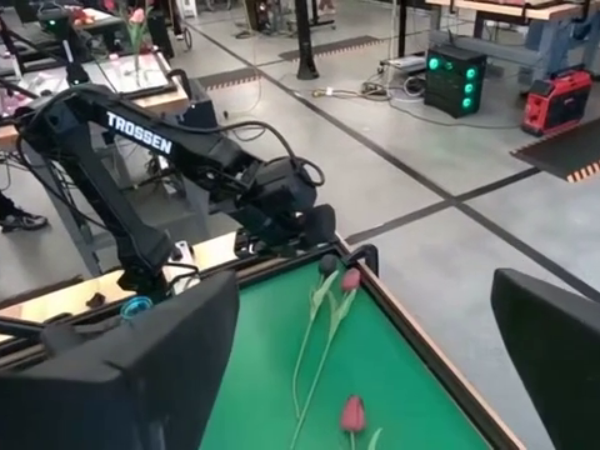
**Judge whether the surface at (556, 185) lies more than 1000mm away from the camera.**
yep

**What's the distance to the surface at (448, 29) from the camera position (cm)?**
338.2cm

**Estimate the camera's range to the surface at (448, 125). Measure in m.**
3.198m

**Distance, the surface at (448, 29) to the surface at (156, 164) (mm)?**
2650mm

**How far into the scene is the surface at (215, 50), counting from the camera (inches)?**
220.5in

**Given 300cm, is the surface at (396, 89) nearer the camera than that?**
nope

